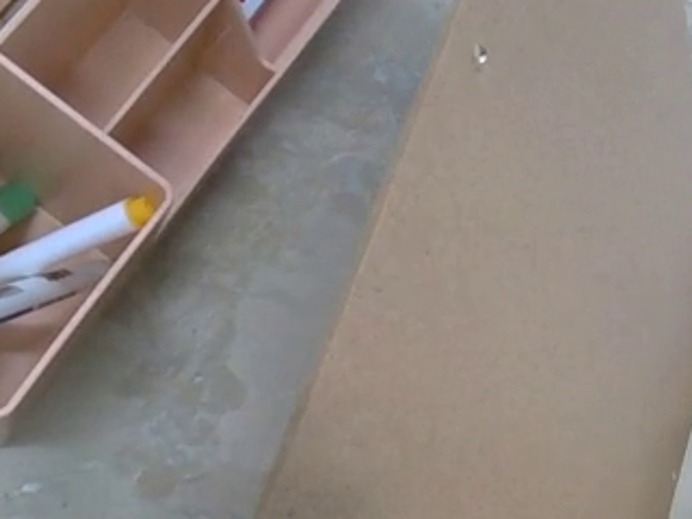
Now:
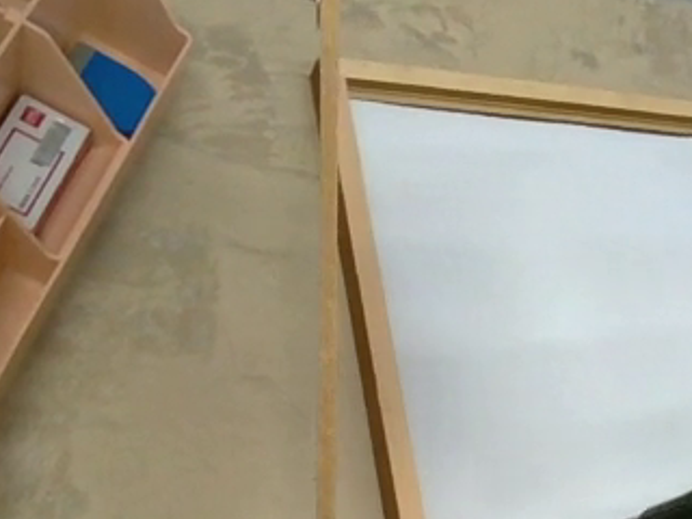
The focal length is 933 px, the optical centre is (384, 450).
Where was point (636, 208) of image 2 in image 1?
out of view
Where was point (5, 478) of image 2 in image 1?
[149, 343]
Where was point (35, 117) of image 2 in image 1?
out of view
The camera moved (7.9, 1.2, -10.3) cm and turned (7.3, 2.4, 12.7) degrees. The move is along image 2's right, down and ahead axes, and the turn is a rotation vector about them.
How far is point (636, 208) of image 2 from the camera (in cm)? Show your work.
In image 1: out of view, so can't triangulate
Depth by eye: about 66.0 cm
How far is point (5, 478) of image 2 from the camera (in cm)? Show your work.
In image 1: (149, 343)
Lens distortion: small
Without the rotation = (149, 343) rotated by (-7.3, -2.4, -12.7) degrees = (103, 520)
Parallax in x = 103 - 5 = 98 px
Pixels from centre = 103 - 384 = -281 px
Depth = (focal length * move right - pixels from centre * move ahead) / parallax = (933 * 7.9 - (-281) * (-10.3)) / 98 = (7370.7 - 2894.3) / 98 = 4476.4 / 98 = 45.7 cm
